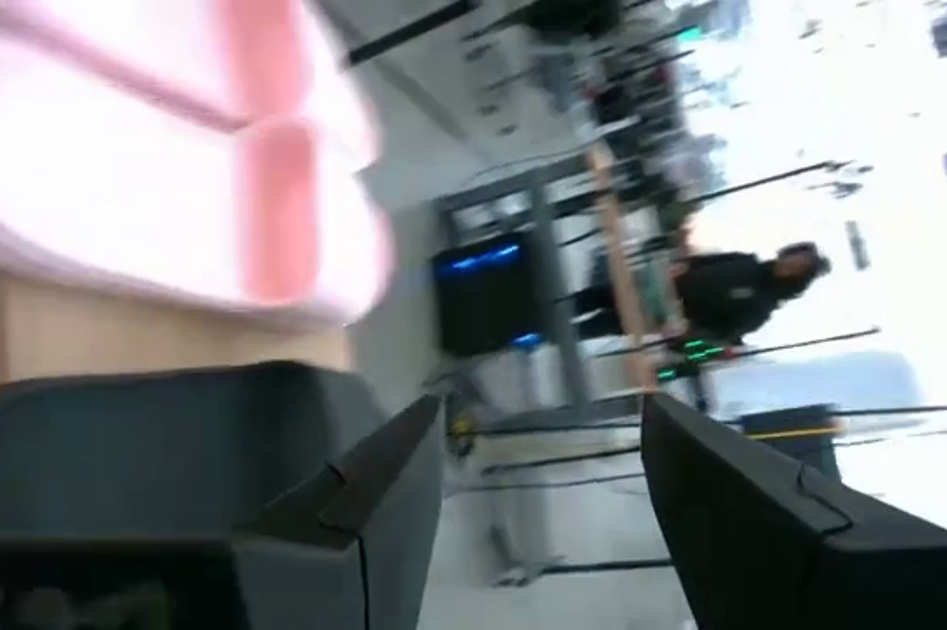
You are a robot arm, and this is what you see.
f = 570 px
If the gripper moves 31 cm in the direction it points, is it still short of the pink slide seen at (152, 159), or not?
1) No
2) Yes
1)

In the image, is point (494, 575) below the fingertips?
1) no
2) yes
2)

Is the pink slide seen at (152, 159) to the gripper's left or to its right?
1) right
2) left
2)

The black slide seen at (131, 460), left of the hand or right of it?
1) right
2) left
2)

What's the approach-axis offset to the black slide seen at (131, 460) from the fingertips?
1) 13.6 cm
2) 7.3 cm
2)

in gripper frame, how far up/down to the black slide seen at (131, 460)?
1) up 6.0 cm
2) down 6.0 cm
2)

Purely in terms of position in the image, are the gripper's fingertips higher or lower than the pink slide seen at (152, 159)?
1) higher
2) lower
2)

